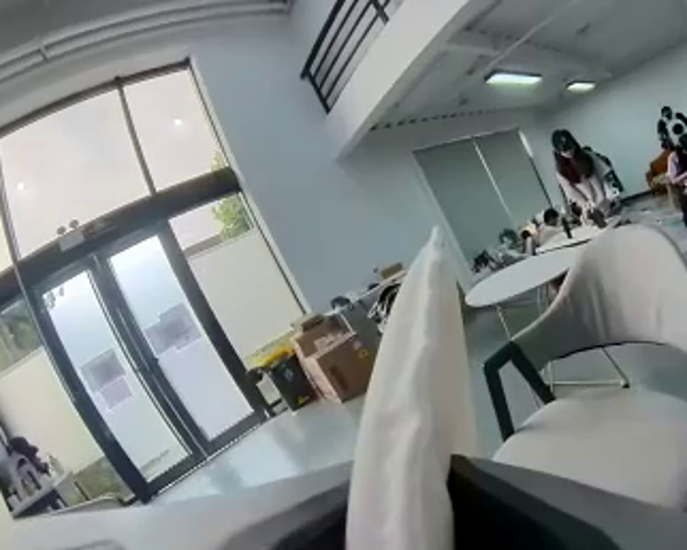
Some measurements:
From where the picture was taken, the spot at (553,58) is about 3.27m away.
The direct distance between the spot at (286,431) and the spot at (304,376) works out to 0.61m.
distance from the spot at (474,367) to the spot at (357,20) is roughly 3.40m
